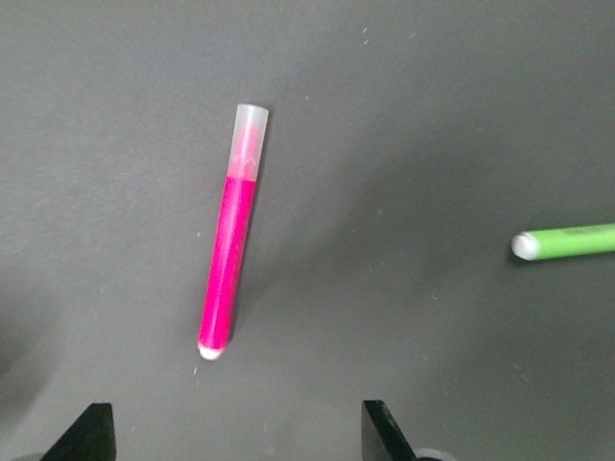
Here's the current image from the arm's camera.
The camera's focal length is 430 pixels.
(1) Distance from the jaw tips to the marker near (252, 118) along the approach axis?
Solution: 63 millimetres more.
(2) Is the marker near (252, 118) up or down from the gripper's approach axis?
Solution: Shift up.
